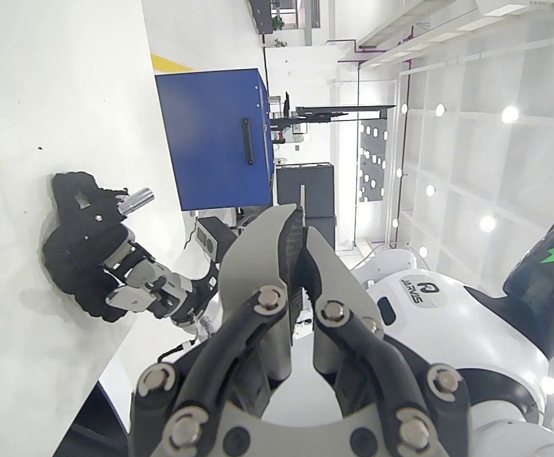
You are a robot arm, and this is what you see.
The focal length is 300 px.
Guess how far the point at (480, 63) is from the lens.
That's 4.680 meters.
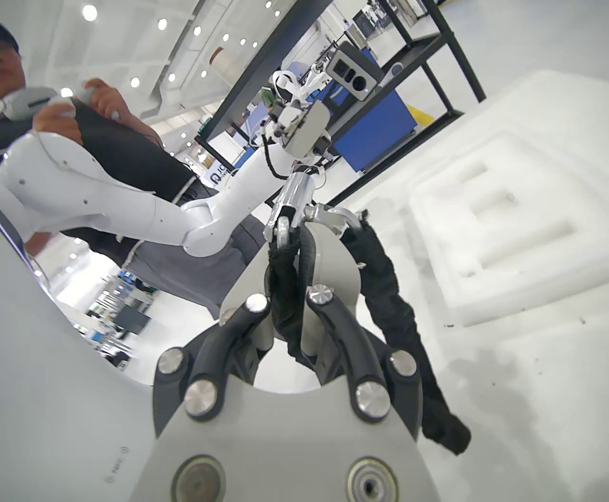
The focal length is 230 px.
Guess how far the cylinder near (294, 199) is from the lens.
That's 0.125 meters.
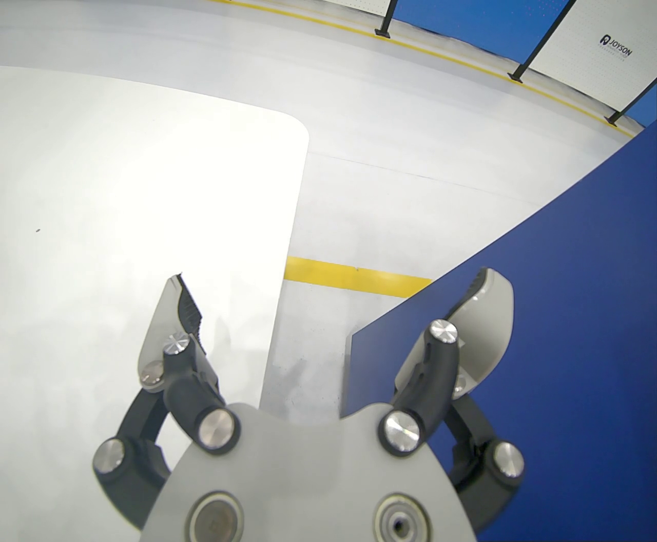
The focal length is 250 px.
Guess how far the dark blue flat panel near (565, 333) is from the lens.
That's 0.168 meters.
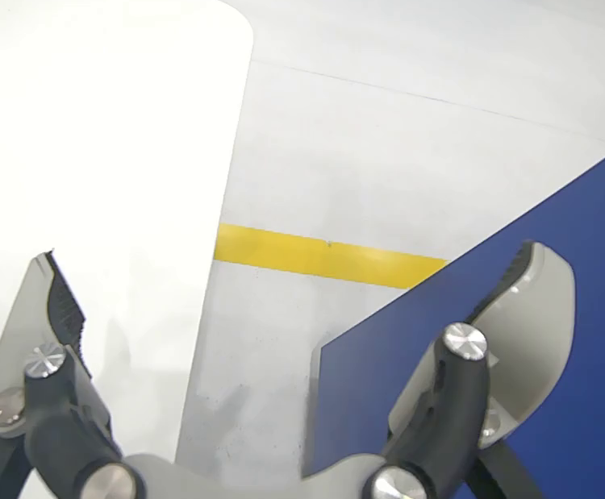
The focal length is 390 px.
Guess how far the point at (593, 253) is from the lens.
That's 0.239 meters.
